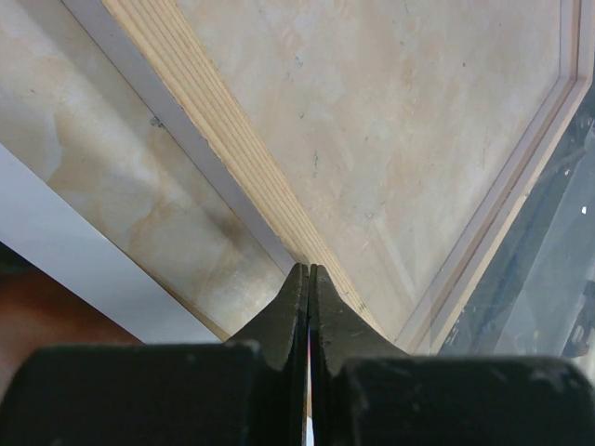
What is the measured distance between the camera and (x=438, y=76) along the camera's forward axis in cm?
21.7

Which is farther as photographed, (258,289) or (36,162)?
(258,289)

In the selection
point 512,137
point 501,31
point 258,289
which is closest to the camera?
point 258,289

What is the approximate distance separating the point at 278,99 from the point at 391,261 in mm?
126

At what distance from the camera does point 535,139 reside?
0.332 m

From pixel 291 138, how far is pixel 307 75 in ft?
0.081

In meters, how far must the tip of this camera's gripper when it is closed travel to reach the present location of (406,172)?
0.102

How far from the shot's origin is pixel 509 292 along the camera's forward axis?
1.328 feet

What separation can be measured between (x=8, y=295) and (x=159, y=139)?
0.185 feet

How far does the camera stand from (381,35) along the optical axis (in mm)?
176

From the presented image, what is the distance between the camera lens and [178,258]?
136 mm

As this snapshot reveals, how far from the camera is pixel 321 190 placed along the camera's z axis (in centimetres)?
17.6

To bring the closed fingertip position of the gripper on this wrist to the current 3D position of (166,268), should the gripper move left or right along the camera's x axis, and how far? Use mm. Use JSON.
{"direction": "left", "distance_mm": 48}

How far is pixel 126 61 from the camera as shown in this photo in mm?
109

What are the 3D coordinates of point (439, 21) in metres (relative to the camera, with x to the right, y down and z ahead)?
(0.073, -0.104, 0.204)

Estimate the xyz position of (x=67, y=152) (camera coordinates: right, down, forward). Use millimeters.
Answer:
(-59, -18, 105)

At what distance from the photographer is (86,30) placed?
101 mm

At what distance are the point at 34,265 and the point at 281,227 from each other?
0.074 meters

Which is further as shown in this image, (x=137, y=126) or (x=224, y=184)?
(x=224, y=184)

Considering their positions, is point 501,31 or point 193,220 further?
point 501,31

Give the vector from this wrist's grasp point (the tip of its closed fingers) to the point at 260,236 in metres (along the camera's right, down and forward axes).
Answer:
(-0.019, -0.014, 0.010)

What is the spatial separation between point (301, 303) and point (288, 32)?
97 mm

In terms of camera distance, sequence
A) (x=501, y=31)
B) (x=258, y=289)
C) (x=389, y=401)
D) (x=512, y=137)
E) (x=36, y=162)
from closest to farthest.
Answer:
(x=389, y=401), (x=36, y=162), (x=258, y=289), (x=501, y=31), (x=512, y=137)

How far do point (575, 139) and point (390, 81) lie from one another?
33.5 centimetres

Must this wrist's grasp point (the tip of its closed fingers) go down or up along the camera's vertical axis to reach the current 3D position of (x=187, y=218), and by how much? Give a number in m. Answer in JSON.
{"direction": "up", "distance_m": 0.021}

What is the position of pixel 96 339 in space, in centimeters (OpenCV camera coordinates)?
(-5.9, 3.4, 11.9)

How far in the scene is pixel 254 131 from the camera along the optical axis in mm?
135
